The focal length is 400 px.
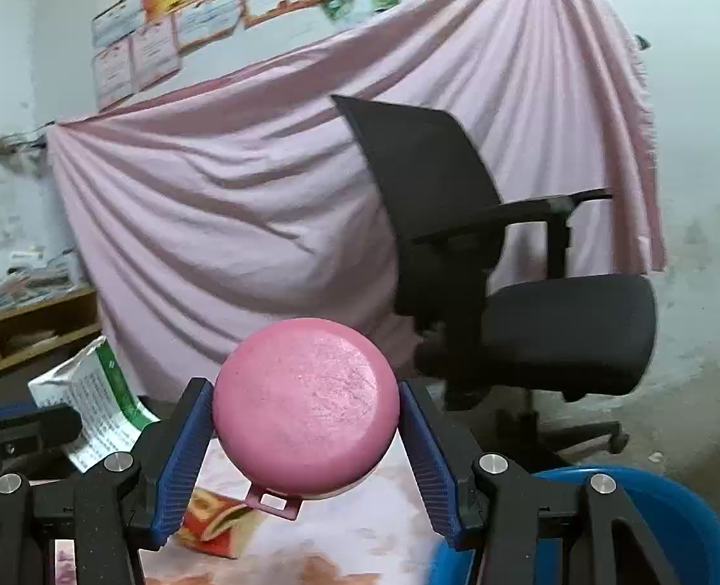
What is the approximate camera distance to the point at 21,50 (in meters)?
1.03

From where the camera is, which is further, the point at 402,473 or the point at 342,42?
the point at 342,42

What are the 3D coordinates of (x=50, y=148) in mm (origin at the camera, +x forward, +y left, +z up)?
(1042, 1115, 536)

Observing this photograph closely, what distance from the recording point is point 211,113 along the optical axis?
39.72 inches

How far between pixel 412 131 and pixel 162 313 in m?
0.90

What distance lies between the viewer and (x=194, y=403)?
9.6 cm

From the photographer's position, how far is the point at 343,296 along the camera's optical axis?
1.07 m

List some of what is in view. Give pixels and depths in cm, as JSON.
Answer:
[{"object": "pink container", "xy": [305, 414], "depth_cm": 10.2}]

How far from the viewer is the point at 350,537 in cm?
24.4

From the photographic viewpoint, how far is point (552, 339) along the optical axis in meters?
0.54

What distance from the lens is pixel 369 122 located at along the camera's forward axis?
696 mm

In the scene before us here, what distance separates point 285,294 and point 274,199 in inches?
10.52

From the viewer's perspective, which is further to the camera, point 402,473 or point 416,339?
point 416,339

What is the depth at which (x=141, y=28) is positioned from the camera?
1.04m

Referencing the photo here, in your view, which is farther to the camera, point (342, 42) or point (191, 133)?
point (191, 133)

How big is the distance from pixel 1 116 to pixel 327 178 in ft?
4.63

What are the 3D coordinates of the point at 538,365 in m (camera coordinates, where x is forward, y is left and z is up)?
(0.496, -0.247, -0.099)

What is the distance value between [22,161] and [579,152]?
201.5 cm
